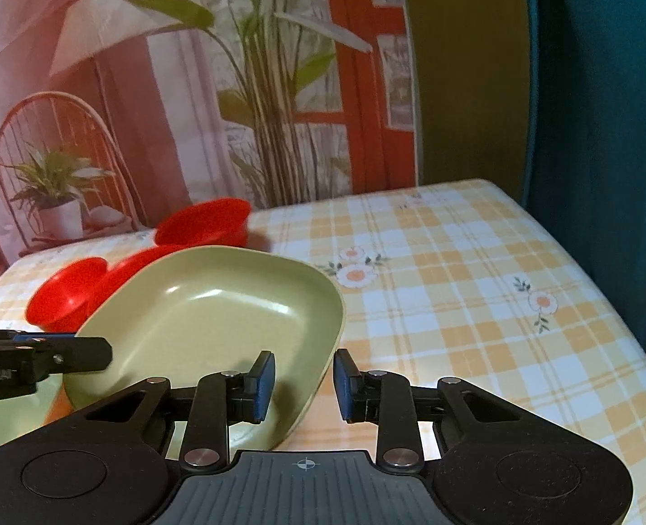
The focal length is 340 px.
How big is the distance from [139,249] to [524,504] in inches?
20.27

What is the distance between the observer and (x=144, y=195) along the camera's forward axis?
57.4cm

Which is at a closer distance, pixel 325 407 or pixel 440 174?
pixel 325 407

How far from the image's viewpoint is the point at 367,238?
1.253 feet

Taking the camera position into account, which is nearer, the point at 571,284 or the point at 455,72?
the point at 571,284

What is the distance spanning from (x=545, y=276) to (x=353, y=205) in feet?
0.876

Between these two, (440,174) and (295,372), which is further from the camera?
(440,174)

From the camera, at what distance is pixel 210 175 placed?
0.549 metres

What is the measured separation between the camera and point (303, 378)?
5.61 inches

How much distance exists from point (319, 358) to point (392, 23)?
47.6 cm

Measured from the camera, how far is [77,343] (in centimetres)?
13.9

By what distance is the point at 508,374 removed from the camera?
20.7 centimetres

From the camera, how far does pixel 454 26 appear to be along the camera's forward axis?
410mm

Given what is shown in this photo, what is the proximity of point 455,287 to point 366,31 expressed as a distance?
0.380m

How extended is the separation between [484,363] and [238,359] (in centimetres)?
17.5

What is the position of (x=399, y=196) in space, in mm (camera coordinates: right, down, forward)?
(110, -95, 473)

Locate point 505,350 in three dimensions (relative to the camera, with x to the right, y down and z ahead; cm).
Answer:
(14.0, 6.5, 22.4)

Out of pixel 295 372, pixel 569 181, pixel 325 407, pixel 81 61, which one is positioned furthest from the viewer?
pixel 81 61

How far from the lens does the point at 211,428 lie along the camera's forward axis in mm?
64

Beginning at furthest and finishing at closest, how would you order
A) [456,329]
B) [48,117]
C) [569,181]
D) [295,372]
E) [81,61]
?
[48,117] > [81,61] > [569,181] > [456,329] > [295,372]

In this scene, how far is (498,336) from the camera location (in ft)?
0.777

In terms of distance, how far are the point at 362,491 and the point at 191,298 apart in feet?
0.518

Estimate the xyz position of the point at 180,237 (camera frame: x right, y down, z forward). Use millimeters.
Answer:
(-176, -33, 393)
